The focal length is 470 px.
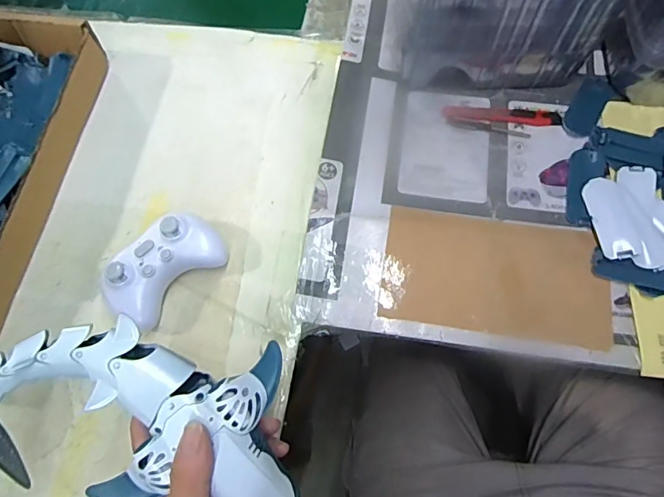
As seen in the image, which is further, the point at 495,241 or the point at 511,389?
the point at 511,389

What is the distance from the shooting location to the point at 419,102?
1.674 ft

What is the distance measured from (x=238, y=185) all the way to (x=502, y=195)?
26.9 centimetres

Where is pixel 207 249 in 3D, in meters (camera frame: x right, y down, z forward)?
(-0.116, 0.000, 0.446)

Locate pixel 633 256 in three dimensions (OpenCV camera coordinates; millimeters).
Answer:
(280, 6, 430)

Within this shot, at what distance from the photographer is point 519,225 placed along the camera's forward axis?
1.501 ft

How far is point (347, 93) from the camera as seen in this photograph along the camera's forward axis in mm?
513

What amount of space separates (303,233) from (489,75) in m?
0.261

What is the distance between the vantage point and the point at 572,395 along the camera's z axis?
593 mm

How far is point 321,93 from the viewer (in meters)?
0.514

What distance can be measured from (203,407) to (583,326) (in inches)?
13.09

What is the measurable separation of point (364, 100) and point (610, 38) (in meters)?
0.286

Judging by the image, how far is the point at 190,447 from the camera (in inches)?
11.63

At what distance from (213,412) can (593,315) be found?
1.107 ft

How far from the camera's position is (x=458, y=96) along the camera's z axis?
0.513m

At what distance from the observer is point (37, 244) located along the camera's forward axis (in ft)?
1.579

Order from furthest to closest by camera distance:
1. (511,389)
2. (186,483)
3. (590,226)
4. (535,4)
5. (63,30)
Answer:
(511,389) > (63,30) > (590,226) > (535,4) > (186,483)

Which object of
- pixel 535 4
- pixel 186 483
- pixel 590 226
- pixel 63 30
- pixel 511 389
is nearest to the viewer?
pixel 186 483

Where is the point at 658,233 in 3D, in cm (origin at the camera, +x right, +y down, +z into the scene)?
(30.6, -1.5, 43.2)

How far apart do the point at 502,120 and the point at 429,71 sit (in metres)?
0.095

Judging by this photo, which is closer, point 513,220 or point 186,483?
point 186,483

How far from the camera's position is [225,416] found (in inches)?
12.50
